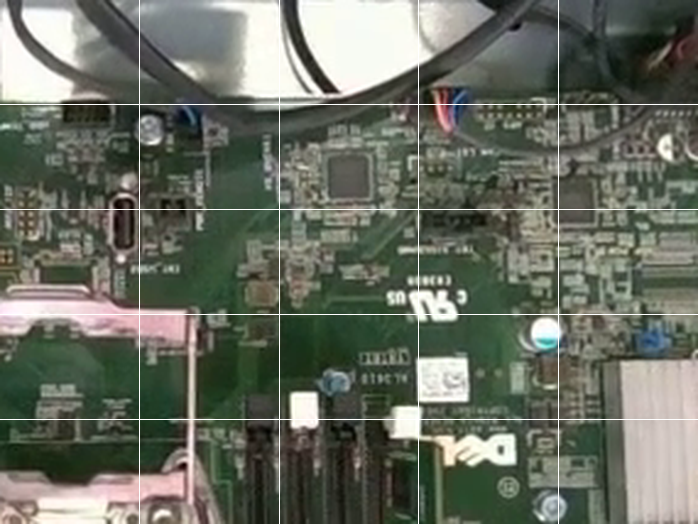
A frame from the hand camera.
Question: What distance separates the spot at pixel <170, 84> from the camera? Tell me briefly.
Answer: 22.0 centimetres, roughly.

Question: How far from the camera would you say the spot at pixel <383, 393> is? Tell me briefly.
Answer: I'd say 25.3 centimetres.

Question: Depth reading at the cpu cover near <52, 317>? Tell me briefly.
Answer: It's about 24.2 centimetres away.

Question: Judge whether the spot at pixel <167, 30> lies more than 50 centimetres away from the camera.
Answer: No

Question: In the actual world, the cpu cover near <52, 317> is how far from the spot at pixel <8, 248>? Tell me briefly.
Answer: It comes to 2.1 centimetres.

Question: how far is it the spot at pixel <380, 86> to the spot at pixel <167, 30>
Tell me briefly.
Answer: It's about 6.4 centimetres.

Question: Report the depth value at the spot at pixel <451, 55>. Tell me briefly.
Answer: Roughly 25.5 centimetres.

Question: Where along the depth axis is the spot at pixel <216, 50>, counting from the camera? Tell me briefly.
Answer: That's 27.2 centimetres.

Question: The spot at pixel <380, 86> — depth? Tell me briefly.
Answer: 25.4 centimetres or so.

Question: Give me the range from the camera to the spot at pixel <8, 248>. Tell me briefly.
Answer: 24.3 centimetres or so.

